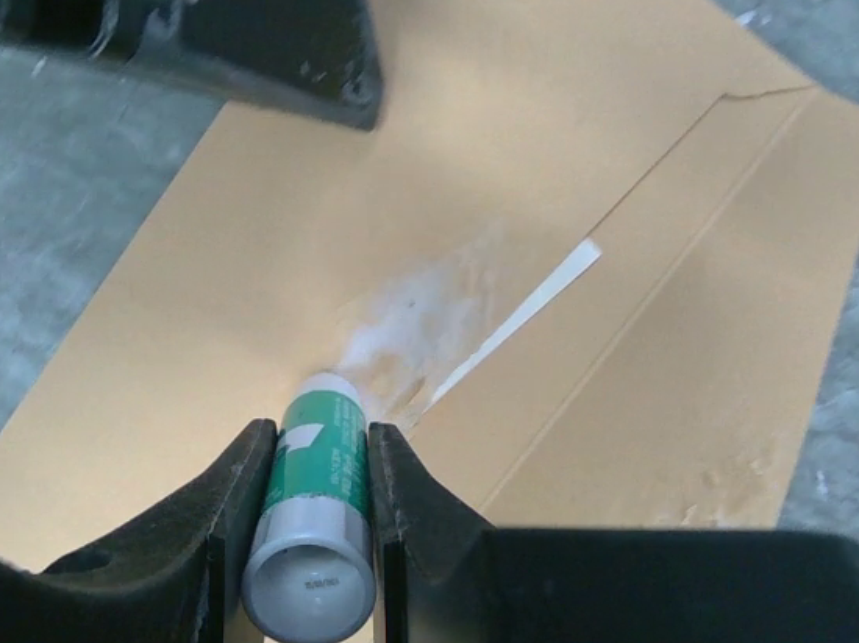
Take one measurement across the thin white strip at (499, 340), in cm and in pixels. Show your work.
Physical size: about 5.2 cm
Opposite edges: (444, 396), (596, 244)
Size in pixels = sqrt((596 - 444)^2 + (396 - 244)^2) = 215 px
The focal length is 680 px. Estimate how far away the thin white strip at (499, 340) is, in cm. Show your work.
Distance from the camera = focal length * physical size / size in pixels = 680 * 5.2 / 215 = 16.4 cm
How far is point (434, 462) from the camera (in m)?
0.17
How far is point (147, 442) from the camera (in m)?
0.17
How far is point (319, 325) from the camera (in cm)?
16.7
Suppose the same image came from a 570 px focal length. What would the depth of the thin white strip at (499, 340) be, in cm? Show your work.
Distance from the camera = focal length * physical size / size in pixels = 570 * 5.2 / 215 = 13.8 cm
